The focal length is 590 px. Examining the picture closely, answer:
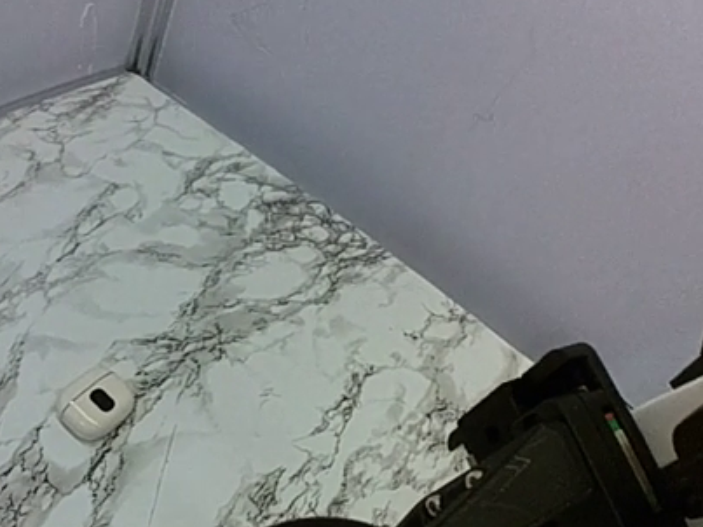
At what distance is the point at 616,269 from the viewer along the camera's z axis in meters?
0.596

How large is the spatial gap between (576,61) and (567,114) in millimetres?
55

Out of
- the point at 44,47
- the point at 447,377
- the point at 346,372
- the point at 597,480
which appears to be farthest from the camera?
the point at 44,47

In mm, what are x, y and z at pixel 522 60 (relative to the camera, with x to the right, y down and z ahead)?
(172, -207, 556)

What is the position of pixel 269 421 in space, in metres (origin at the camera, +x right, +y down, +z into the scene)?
(-0.064, 0.123, 0.445)

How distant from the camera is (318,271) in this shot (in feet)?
1.939

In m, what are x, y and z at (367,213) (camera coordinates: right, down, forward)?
(0.019, -0.061, 0.724)

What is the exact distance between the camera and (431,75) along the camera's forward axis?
0.610 meters

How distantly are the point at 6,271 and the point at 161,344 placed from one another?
5.99 inches

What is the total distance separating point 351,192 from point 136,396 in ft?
1.296

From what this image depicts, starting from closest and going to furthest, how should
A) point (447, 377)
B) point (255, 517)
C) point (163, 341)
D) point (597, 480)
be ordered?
point (597, 480), point (255, 517), point (163, 341), point (447, 377)

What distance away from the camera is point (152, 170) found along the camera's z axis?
60.5 cm

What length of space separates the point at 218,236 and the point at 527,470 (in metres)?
0.482

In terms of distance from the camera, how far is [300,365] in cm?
49.7

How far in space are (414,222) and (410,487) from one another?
337 mm

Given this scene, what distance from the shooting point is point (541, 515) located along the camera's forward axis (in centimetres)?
11.9

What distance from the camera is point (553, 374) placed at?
0.502 ft

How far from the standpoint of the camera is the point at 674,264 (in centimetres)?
55.9

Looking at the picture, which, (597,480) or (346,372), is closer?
(597,480)

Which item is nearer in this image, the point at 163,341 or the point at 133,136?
the point at 163,341

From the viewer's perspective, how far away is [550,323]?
66.2cm

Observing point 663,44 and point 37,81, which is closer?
point 663,44

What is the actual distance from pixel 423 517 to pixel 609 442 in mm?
58
